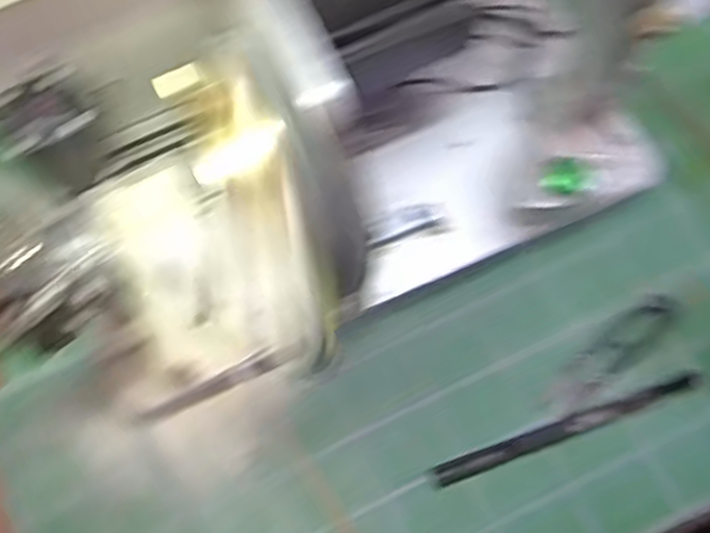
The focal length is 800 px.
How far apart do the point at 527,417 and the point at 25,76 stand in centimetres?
33.8

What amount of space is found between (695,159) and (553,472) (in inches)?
8.05

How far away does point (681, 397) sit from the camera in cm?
46.0

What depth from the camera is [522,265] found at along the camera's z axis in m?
0.487

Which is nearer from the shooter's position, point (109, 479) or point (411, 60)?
point (109, 479)

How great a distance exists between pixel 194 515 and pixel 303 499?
2.44 inches

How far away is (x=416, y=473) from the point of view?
0.455 m

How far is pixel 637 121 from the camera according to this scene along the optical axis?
49.3 centimetres

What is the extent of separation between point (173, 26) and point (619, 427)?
33.6 centimetres

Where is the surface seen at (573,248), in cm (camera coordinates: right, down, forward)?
(13.0, -1.1, 48.4)

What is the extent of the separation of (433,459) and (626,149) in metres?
0.218

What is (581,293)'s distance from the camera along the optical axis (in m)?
0.476

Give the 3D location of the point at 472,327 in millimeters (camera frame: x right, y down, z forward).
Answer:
(70, 36, 481)

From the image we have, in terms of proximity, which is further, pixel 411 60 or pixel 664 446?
pixel 411 60

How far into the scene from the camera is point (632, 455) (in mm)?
452

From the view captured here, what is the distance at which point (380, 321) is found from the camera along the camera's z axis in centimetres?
48.5

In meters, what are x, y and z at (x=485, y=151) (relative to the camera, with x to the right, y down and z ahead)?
(0.077, -0.069, 0.481)

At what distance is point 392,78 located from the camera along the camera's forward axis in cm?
50.9

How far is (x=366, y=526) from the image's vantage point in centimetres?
44.1
